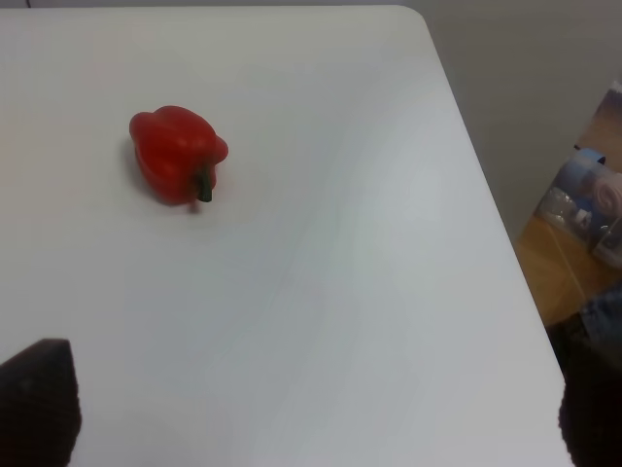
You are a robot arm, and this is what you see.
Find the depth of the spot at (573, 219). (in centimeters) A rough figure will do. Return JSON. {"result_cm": 136}
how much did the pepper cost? Can't tell the price from a photo.
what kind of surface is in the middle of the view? It's a plain, smooth white tabletop.
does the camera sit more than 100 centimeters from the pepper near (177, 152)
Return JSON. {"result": false}
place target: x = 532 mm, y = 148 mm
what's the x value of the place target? 532 mm
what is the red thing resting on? the white table
